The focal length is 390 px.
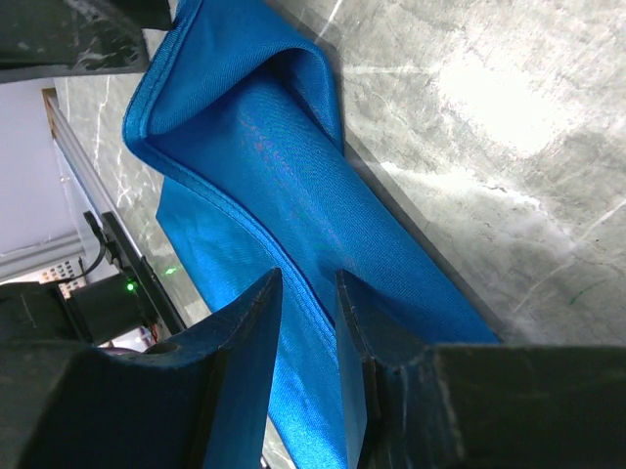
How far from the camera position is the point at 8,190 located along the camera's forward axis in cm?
55.3

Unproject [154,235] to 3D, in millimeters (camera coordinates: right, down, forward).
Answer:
(-149, 3, 342)

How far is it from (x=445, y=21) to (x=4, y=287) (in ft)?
1.319

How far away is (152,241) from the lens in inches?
13.94

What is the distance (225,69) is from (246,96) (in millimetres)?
15

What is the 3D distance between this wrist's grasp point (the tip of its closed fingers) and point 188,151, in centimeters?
7.4

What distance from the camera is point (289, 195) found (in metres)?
0.147

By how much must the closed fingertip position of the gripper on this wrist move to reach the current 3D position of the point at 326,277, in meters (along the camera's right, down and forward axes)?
(0.008, 0.000, 0.003)

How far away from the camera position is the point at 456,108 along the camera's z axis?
0.322ft

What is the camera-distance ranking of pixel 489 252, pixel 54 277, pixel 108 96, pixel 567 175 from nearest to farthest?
pixel 567 175 → pixel 489 252 → pixel 108 96 → pixel 54 277

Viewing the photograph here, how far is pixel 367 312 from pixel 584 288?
0.168 feet

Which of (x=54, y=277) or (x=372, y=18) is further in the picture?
(x=54, y=277)

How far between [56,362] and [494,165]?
0.313ft

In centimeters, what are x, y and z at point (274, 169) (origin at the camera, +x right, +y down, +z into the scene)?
(-1.7, -2.4, 14.4)

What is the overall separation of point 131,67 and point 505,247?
0.118 metres

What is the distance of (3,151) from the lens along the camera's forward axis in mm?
508

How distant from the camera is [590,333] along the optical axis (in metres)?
0.091

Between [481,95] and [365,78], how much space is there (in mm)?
37

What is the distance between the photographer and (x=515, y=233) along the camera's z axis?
0.318 feet

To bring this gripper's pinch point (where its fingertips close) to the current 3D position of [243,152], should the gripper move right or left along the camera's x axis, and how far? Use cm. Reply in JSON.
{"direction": "left", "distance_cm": 2.6}

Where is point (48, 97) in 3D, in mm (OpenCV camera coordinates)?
(-349, -173, 487)

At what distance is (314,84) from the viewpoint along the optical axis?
0.125m

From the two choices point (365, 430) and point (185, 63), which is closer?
point (365, 430)

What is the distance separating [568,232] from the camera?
8.8 cm

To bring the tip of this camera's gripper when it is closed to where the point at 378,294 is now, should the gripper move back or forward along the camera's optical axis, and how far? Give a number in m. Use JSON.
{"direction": "back", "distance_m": 0.024}

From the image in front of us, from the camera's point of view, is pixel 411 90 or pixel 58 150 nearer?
pixel 411 90

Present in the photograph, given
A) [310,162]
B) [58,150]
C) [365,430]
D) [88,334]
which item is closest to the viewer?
[365,430]
